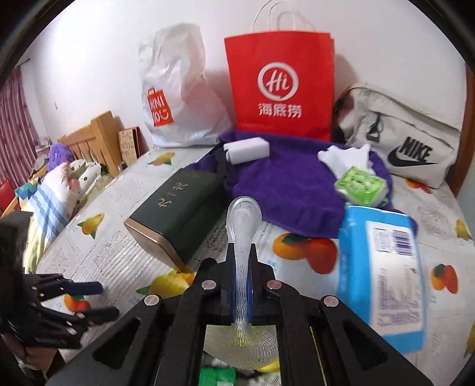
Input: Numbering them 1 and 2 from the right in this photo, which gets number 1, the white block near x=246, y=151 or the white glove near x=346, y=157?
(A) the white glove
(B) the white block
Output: A
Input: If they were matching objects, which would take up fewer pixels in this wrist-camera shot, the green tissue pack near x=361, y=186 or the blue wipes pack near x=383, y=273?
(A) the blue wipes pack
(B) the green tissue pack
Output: B
